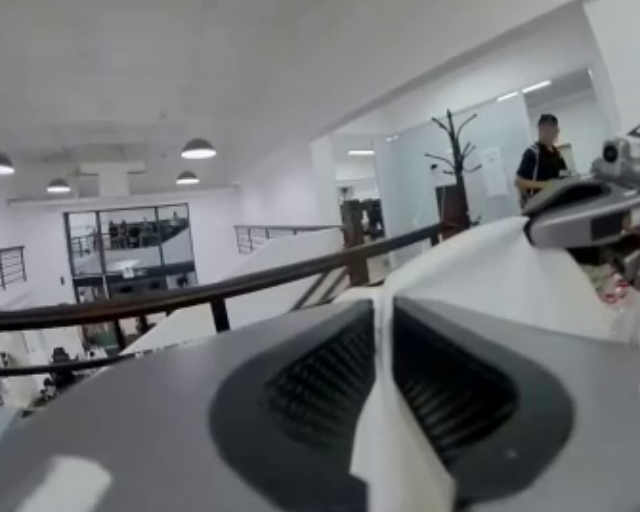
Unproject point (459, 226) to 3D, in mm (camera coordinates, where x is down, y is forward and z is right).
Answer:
(-165, 1824, 944)

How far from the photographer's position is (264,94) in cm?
436.5

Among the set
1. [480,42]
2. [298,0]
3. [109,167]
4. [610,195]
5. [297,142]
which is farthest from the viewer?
[109,167]

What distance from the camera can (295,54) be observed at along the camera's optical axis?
3.207 metres

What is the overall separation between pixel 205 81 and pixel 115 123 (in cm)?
228.4

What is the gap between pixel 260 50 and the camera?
137.44 inches

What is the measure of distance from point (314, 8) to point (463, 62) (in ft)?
7.272

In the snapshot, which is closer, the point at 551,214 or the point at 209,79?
the point at 551,214

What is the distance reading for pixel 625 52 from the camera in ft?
2.128

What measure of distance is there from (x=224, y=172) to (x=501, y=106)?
626.6 cm

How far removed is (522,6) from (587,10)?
38.2cm

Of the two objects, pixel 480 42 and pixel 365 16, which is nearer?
pixel 480 42

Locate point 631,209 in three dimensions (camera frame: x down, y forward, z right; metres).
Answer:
(-0.016, 0.146, 0.239)

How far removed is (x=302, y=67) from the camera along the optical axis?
3114mm

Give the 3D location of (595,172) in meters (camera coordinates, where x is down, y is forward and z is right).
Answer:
(-0.063, 0.200, 0.272)

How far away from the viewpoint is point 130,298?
1.127 meters

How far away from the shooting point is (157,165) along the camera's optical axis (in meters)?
6.211

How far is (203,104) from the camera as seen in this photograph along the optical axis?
193.02 inches

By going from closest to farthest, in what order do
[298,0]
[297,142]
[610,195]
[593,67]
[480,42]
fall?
[610,195] < [480,42] < [593,67] < [298,0] < [297,142]

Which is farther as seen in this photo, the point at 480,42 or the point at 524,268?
the point at 480,42

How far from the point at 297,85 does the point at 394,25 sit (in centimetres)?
186.2

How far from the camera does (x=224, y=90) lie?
455.9 centimetres

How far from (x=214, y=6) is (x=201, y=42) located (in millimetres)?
819
